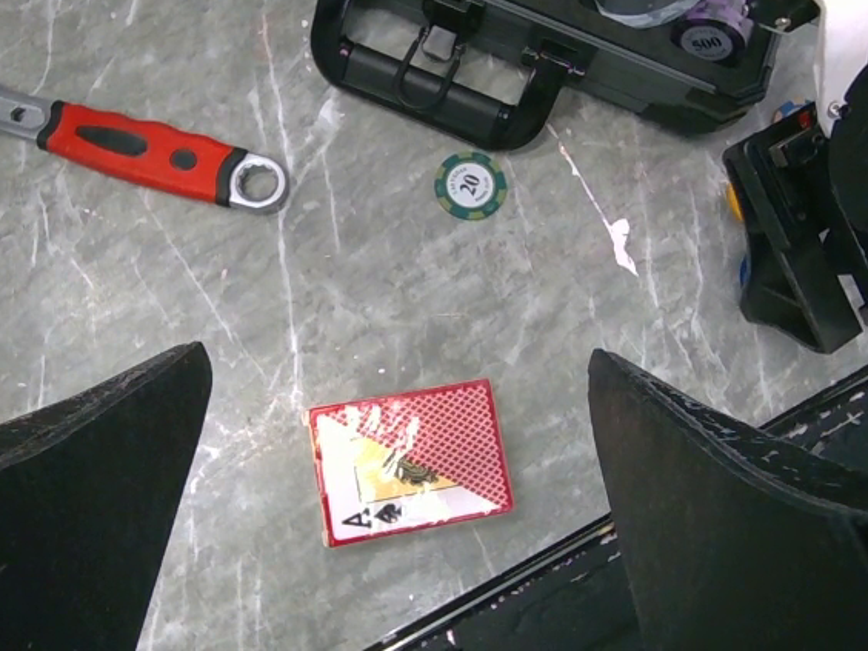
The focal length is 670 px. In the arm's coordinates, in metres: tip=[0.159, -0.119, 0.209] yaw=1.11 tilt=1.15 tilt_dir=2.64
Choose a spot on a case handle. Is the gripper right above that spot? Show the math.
Case handle: pixel (445, 82)
Where the gripper would land: (379, 416)
Error right in the image ≈ 0.030 m
Error up in the image ≈ 0.177 m
Image right, in the arm's axes = (cos(yaw), sin(yaw)) = (cos(1.11), sin(1.11)) = (0.445, 0.896)
Image up, in the arm's axes = (-sin(yaw), cos(yaw)) = (-0.896, 0.445)
Move = error right · image right + error up · image up = 0.030 · (0.445, 0.896) + 0.177 · (-0.896, 0.445) = (-0.145, 0.106) m
New position = tip + move = (0.159, -0.119) + (-0.145, 0.106) = (0.014, -0.013) m
Distance to move = √((-0.145)² + 0.106²) = 0.180 m
Lined up (within 0.02 m)? 0.180 ≥ 0.02, so no
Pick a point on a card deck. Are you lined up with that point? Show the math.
Card deck: pixel (410, 460)
Where the gripper would land: (379, 416)
Error right in the image ≈ 0.015 m
Error up in the image ≈ -0.021 m
Image right, in the arm's axes = (cos(yaw), sin(yaw)) = (cos(1.11), sin(1.11)) = (0.445, 0.896)
Image up, in the arm's axes = (-sin(yaw), cos(yaw)) = (-0.896, 0.445)
Move = error right · image right + error up · image up = 0.015 · (0.445, 0.896) + (-0.021) · (-0.896, 0.445) = (0.025, 0.004) m
New position = tip + move = (0.159, -0.119) + (0.025, 0.004) = (0.184, -0.115) m
Distance to move = √(0.025² + 0.004²) = 0.025 m
Lined up (within 0.02 m)? 0.025 ≥ 0.02, so no
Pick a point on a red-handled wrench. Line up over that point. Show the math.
Red-handled wrench: pixel (65, 131)
Where the gripper would land: (379, 416)
Error right in the image ≈ -0.172 m
Error up in the image ≈ 0.147 m
Image right, in the arm's axes = (cos(yaw), sin(yaw)) = (cos(1.11), sin(1.11)) = (0.445, 0.896)
Image up, in the arm's axes = (-sin(yaw), cos(yaw)) = (-0.896, 0.445)
Move = error right · image right + error up · image up = -0.172 · (0.445, 0.896) + 0.147 · (-0.896, 0.445) = (-0.208, -0.089) m
New position = tip + move = (0.159, -0.119) + (-0.208, -0.089) = (-0.049, -0.208) m
Distance to move = √((-0.208)² + (-0.089)²) = 0.226 m
Lined up already (within 0.02 m)? 0.226 ≥ 0.02, so no
